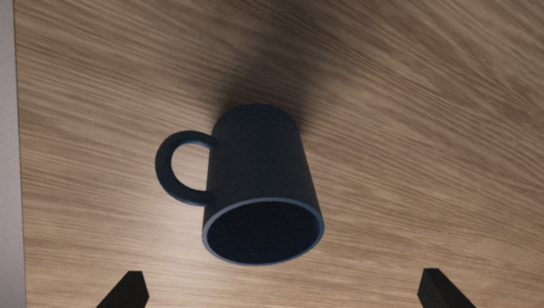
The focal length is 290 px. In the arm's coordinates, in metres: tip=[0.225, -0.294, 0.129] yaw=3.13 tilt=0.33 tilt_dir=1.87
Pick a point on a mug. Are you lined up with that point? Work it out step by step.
Mug: at (246, 174)
Where the gripper would land: (254, 67)
Error right in the image ≈ -0.012 m
Error up in the image ≈ -0.031 m
Image right, in the arm's axes = (cos(yaw), sin(yaw)) = (cos(3.13), sin(3.13)) = (-1.000, 0.012)
Image up, in the arm's axes = (-sin(yaw), cos(yaw)) = (-0.012, -1.000)
Move = error right × image right + error up × image up = -0.012 × (-1.000, 0.012) + (-0.031) × (-0.012, -1.000) = (0.012, 0.031) m
New position = tip + move = (0.225, -0.294) + (0.012, 0.031) = (0.237, -0.263) m
Length of the move = √(0.012² + 0.031²) = 0.033 m
Lined up (within 0.02 m)? 0.033 ≥ 0.02, so no
